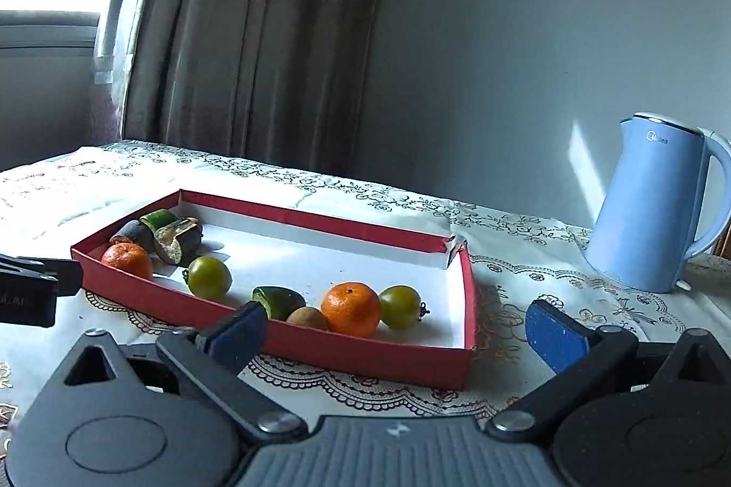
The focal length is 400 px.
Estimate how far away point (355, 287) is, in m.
0.279
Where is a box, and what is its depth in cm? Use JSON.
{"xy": [304, 252], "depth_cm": 39.6}
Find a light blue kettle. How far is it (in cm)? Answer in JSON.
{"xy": [643, 237], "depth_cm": 45.5}
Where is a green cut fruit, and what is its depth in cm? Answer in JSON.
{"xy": [280, 302], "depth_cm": 26.2}
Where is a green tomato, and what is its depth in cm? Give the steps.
Location: (402, 305)
Endpoints: (400, 286), (404, 329)
Span in pixels = √((404 - 400)² + (329 - 286)²) = 43 px
Actual span ≈ 3.3 cm
Distance = focal length · actual span / span in pixels = 400 · 3.3 / 43 = 30.7 cm
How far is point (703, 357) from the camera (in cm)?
6.8
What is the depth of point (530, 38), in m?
1.062
